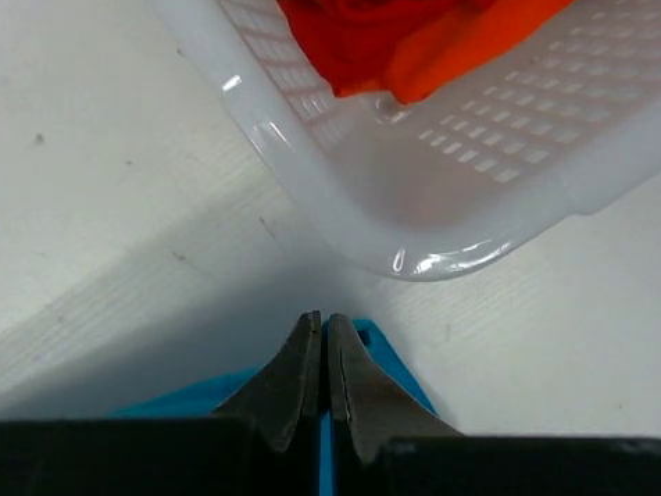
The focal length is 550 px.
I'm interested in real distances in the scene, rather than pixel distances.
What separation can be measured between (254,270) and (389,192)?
0.108 metres

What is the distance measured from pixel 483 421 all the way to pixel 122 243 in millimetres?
195

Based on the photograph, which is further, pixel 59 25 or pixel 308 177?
pixel 59 25

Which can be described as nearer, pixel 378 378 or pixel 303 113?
pixel 378 378

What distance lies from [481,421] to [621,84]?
0.175 m

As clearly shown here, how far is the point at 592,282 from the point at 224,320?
0.176 metres

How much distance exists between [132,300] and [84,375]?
4.6cm

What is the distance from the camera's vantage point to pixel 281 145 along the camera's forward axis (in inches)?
5.56

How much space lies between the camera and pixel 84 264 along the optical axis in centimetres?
25.2

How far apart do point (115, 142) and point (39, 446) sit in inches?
9.11

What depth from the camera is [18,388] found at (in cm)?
26.1

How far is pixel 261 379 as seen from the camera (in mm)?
97

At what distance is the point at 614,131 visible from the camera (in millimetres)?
145

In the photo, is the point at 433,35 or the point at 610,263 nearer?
the point at 433,35

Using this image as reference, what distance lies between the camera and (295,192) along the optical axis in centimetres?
14.4

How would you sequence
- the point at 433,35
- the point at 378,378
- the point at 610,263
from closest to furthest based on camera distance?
the point at 378,378
the point at 433,35
the point at 610,263

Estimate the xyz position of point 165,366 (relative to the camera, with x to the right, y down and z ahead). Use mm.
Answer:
(-79, 57, 261)

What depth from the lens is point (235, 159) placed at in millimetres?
245

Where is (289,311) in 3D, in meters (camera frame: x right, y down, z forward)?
(-0.019, 0.030, 0.258)

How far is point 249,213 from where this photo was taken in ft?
0.819

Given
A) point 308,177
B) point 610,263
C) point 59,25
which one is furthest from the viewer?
point 610,263

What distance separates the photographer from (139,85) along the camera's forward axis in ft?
0.784

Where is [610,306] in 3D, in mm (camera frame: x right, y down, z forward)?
(135, 28, 262)
